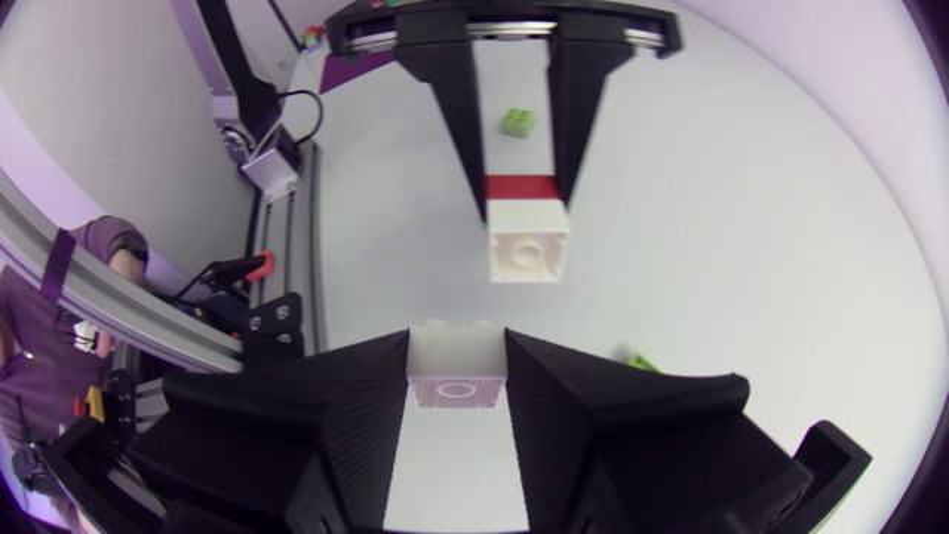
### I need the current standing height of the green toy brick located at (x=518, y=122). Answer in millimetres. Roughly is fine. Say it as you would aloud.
twenty millimetres

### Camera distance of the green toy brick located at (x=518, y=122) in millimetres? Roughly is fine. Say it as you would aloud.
three hundred seventy-two millimetres

